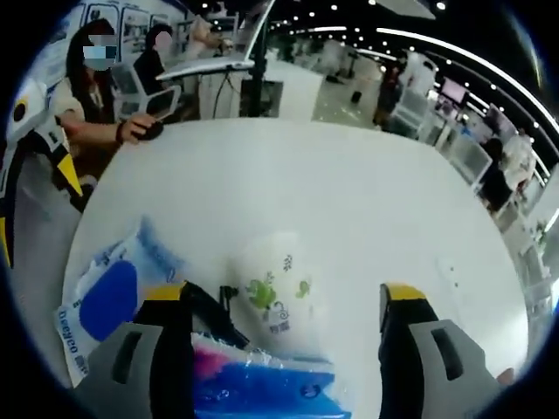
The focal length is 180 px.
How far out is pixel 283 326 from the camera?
0.105m

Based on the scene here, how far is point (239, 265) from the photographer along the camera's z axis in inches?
5.17

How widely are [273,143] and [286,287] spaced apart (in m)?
0.301

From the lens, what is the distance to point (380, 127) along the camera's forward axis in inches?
105.63

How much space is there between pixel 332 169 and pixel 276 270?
25.0 centimetres

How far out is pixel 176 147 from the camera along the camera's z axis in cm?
31.0

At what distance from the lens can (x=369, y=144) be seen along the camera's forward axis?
1.476ft

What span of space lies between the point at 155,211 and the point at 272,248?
0.597 ft

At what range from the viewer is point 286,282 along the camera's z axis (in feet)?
0.389

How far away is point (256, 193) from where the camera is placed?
25.6 centimetres

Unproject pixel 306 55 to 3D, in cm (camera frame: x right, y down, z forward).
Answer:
(54.0, -354.4, 327.1)

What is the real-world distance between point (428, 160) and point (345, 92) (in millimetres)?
4185

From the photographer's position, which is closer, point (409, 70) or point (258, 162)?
point (258, 162)

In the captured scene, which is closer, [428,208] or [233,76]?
[428,208]

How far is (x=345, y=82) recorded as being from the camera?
11.889ft

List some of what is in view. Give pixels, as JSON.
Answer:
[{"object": "blue wrapper", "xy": [262, 384]}, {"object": "pack", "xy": [109, 301]}]

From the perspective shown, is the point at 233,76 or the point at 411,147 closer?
the point at 411,147

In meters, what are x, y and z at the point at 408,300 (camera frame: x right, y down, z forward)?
(0.066, 0.050, 0.072)
